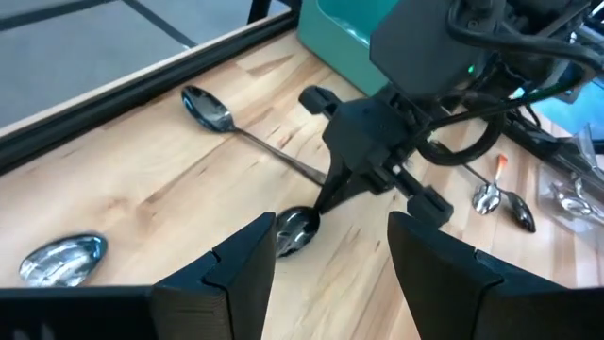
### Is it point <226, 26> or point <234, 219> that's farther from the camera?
point <226, 26>

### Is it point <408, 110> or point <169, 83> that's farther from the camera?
point <169, 83>

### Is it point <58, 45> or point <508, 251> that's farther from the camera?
point <58, 45>

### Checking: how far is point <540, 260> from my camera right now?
42.4 centimeters

